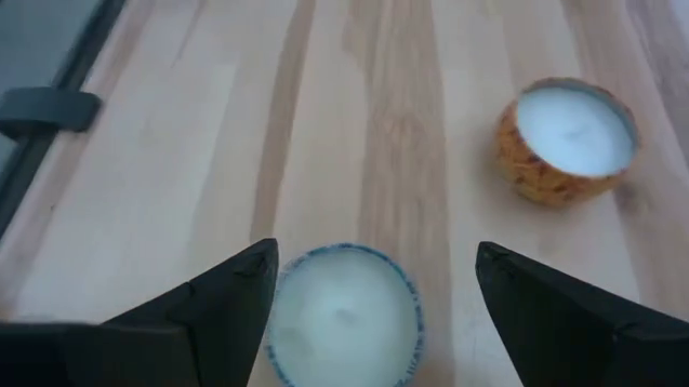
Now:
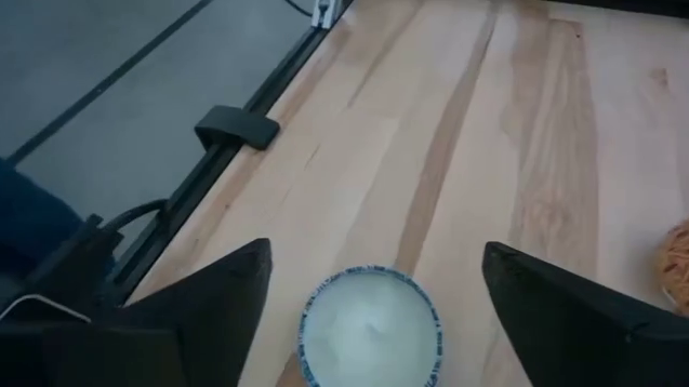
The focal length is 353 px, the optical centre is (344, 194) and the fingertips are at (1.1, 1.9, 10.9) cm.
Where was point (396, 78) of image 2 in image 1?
[227, 16]
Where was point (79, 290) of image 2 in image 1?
out of view
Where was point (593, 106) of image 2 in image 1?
[431, 8]
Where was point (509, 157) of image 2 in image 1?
[356, 78]
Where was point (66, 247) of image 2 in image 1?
out of view
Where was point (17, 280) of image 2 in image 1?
out of view
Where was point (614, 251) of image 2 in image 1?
[459, 144]
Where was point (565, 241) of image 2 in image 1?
[417, 150]
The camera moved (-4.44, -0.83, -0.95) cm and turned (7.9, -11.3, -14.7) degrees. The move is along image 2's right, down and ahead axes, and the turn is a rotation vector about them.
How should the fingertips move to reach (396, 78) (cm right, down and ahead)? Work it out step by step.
In image 1: (227, 16)
Lens distortion: small
With the camera's turn undone = (227, 16) rotated by (-7.9, 11.3, 14.7) degrees = (342, 65)
Shift in x = 342 - 396 = -54 px
Pixels from centre = 342 - 344 = -2 px
Depth = (focal length × move right - pixels from centre × move ahead) / shift = (353 × (-4.44) - (-2) × (-0.95)) / (-54) = (-1567.32 - 1.9) / (-54) = -1569.22 / (-54) = 29.1 cm
Right of the camera = (x - centre x) × depth / focal length = (396 - 344) × 29.1 / 353 = 4.3 cm
Down from the camera = (y - centre y) × depth / focal length = (78 - 194) × 29.1 / 353 = -9.6 cm
Offset = (right, down, depth) - fingertips = (4.3, -9.6, 29.1) - (1.1, 1.9, 10.9) = (3.2, -11.5, 18.2) cm
Between the fingers? no
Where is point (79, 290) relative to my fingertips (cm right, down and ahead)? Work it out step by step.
In image 1: out of view, so can't triangulate
Depth by eye ≈ 17.0 cm
Right of the camera ≈ -12.9 cm
Down from the camera ≈ 4.7 cm
Offset = (right, down, depth) - fingertips = (-12.9, 4.7, 17.0) - (1.1, 1.9, 10.9) = (-14.0, 2.8, 6.1) cm
Between the fingers? no
